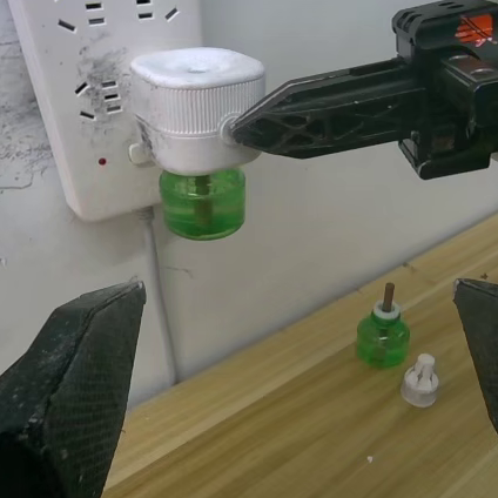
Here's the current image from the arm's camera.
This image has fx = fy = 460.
Edge to edge, the little white cap spans 2.7 cm.
The mosquito repellent heater has a depth from the camera of 18.4 cm.
From where the picture was taken, the little white cap is about 36.5 cm away.
Judging from the image, the little white cap is about 4.0 cm long.
